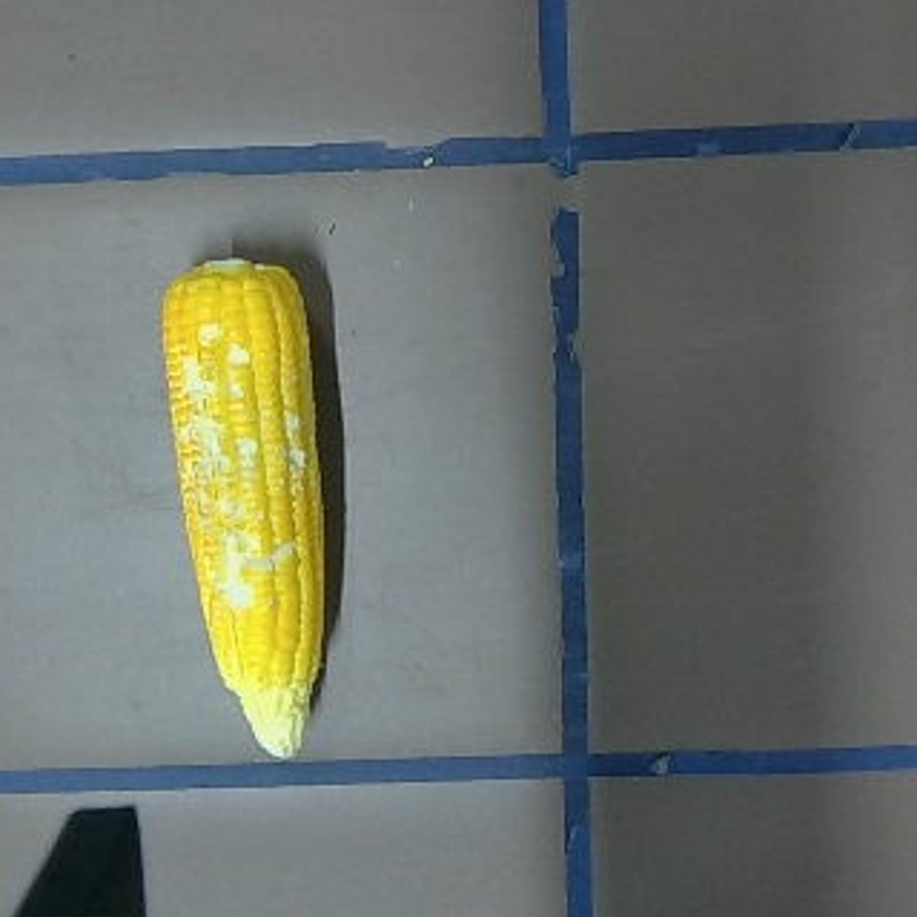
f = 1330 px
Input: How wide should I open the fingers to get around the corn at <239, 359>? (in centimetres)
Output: 4.8
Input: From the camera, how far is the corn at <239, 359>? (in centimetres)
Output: 44.4
